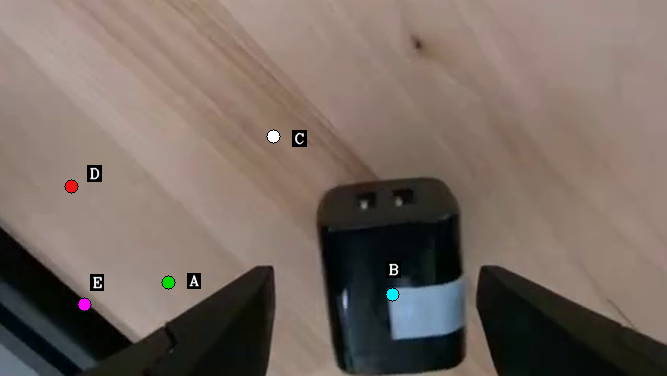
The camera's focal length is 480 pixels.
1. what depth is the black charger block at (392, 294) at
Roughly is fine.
about 104 millimeters
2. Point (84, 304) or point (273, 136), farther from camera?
point (84, 304)
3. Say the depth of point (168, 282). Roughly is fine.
about 145 millimeters
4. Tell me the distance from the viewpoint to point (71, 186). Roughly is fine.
about 138 millimeters
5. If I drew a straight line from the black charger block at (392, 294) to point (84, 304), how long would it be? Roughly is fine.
about 103 millimeters
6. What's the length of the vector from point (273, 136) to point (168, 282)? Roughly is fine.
about 57 millimeters
